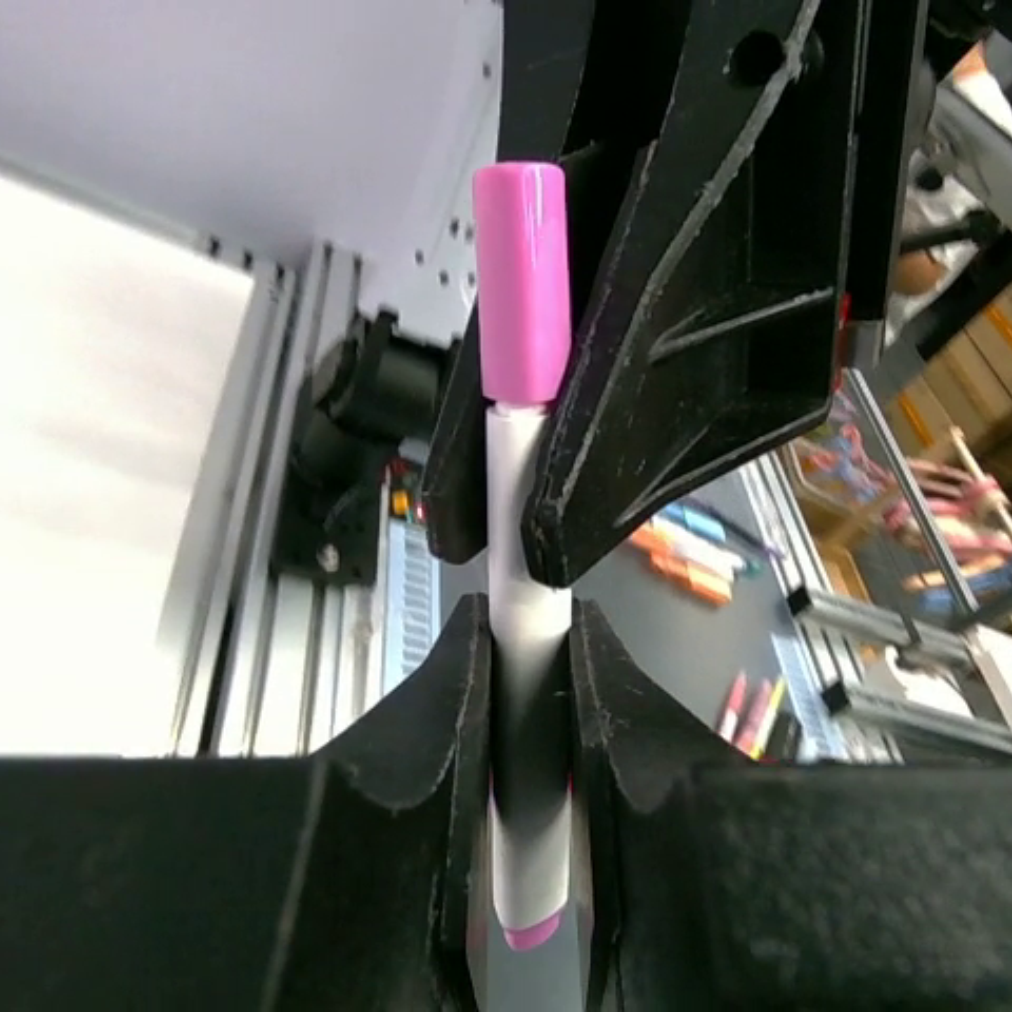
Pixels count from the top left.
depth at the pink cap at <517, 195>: 10 centimeters
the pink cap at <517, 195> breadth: 1 centimeter
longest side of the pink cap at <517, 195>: 3 centimeters
